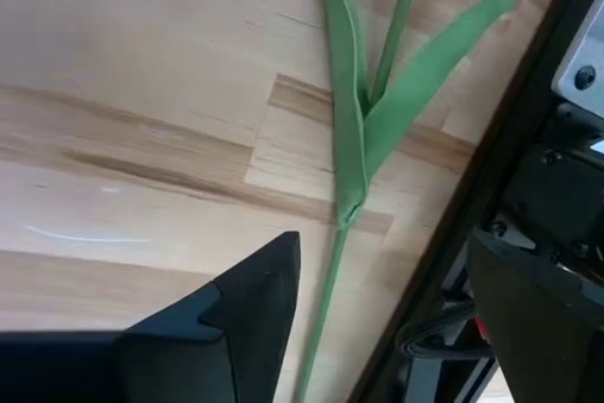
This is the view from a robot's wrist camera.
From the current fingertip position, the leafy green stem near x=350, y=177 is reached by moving 1 inch left, 0 inches up and 2 inches forward.
